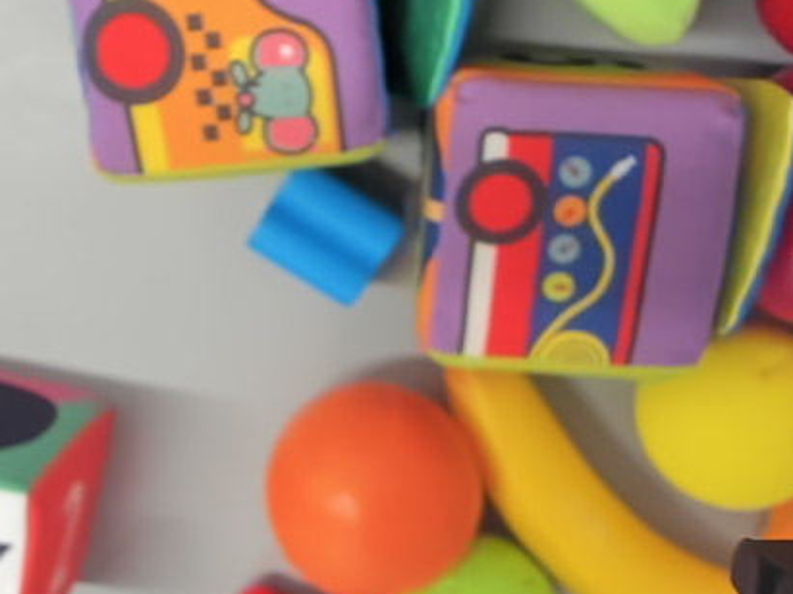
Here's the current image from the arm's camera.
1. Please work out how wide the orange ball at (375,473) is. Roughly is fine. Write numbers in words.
Seven centimetres
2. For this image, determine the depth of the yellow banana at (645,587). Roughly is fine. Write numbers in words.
Thirty-four centimetres
